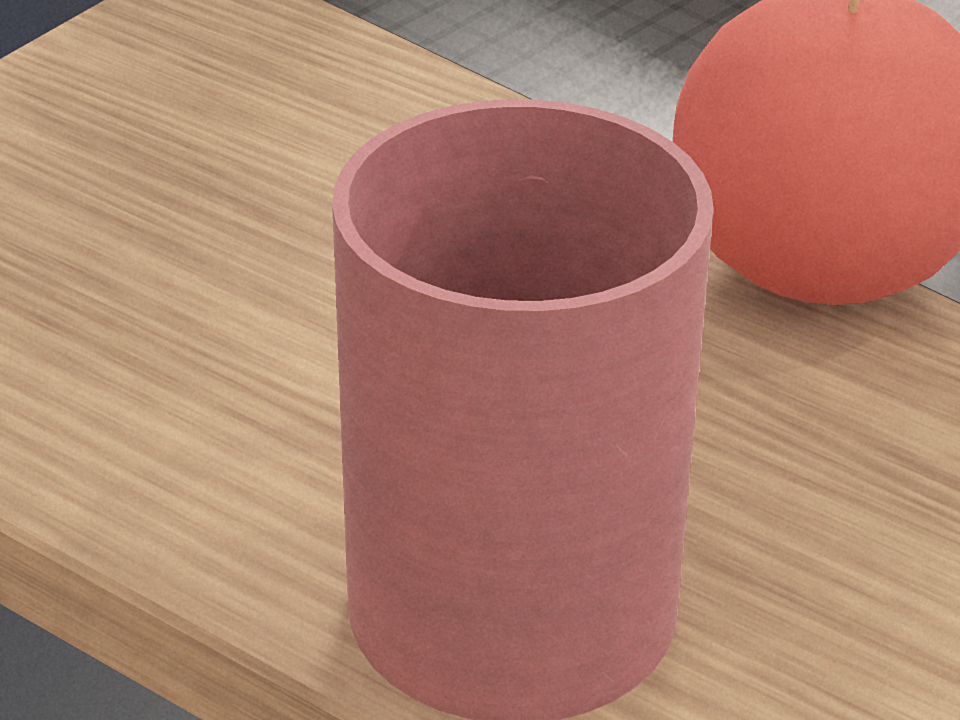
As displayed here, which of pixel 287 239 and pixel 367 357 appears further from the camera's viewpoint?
pixel 287 239

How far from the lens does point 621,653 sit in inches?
18.04

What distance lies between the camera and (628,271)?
0.464 metres

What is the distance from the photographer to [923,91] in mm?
530

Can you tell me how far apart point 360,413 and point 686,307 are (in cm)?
6.8

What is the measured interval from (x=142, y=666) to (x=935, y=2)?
14.00 inches

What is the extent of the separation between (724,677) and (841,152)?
134 mm

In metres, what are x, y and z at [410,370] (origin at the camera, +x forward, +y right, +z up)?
(0.411, -0.013, -0.002)

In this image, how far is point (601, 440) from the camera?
0.417m

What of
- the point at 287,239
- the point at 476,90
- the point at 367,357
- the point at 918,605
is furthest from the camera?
the point at 476,90

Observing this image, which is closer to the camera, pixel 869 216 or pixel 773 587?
pixel 773 587

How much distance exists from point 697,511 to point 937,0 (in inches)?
10.44

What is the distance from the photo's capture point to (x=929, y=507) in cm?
51.5

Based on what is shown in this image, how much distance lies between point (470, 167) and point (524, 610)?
9.2 cm

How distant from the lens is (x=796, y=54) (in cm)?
53.4

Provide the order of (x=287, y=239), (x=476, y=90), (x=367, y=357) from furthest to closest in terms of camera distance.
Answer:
1. (x=476, y=90)
2. (x=287, y=239)
3. (x=367, y=357)

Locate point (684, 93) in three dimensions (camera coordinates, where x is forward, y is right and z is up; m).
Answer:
(0.560, 0.052, 0.068)

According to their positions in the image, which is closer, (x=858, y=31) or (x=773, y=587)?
(x=773, y=587)

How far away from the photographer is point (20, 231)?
60.2cm

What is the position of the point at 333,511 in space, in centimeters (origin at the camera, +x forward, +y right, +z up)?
(51.2, -3.4, -3.5)

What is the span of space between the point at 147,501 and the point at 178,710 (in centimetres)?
118.4

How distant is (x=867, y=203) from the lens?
1.737 ft

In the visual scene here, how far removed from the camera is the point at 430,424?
0.416 m
